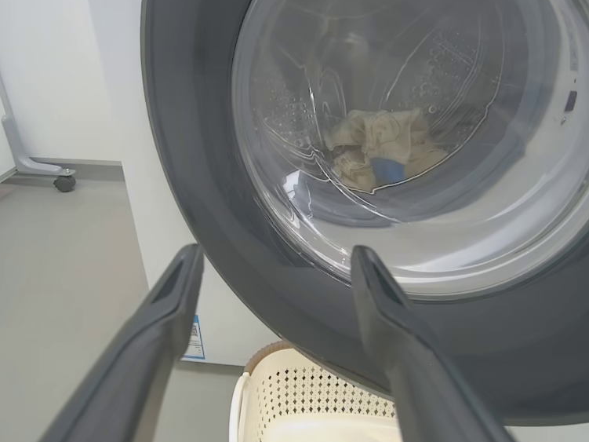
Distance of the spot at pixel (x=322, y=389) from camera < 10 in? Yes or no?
no
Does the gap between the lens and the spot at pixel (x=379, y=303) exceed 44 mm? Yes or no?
yes
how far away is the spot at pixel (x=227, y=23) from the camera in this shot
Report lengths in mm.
337 mm
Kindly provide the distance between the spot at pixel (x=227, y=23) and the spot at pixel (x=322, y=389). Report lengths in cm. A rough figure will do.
50 cm
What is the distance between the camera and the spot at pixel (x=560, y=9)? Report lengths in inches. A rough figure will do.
13 in
